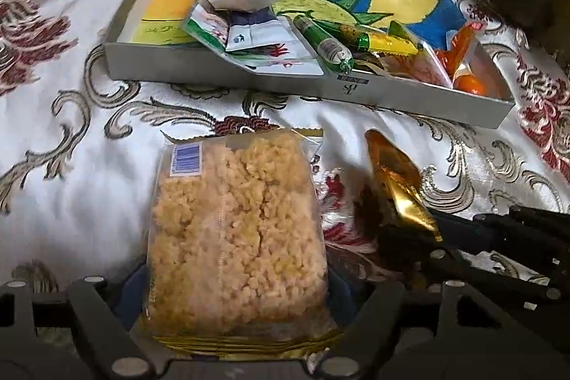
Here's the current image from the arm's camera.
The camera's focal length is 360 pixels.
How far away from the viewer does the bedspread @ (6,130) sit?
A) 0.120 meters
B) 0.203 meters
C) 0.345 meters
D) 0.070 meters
B

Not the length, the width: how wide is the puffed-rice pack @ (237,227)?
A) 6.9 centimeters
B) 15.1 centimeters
A

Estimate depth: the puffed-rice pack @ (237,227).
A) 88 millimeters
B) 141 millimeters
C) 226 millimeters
B

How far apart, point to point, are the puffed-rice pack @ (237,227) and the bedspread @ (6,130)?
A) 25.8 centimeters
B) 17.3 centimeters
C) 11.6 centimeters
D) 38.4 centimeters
B

